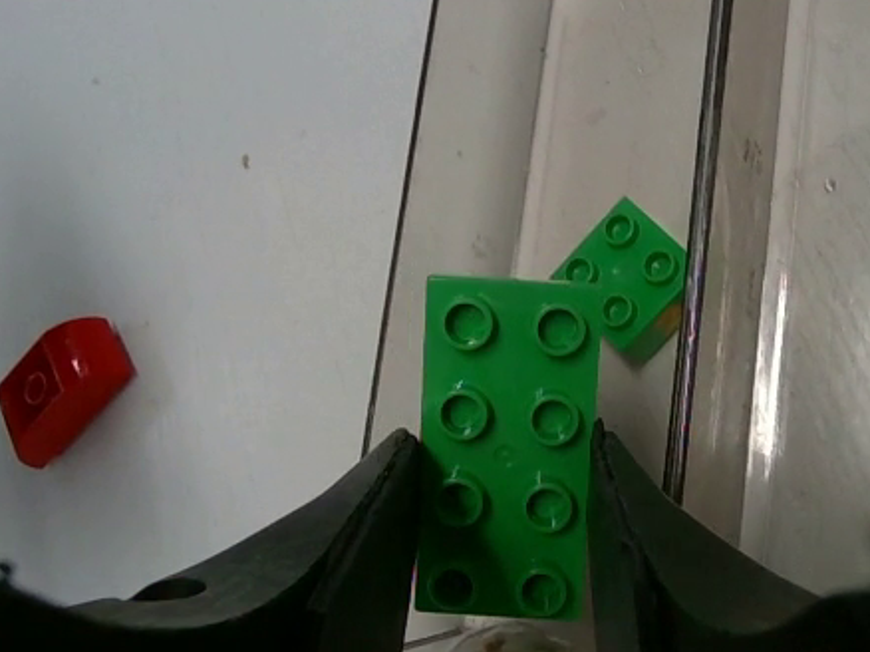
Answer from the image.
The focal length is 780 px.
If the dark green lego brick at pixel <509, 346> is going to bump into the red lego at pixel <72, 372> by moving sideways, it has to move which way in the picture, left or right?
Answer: Left
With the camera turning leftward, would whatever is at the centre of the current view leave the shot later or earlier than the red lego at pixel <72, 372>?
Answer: Earlier
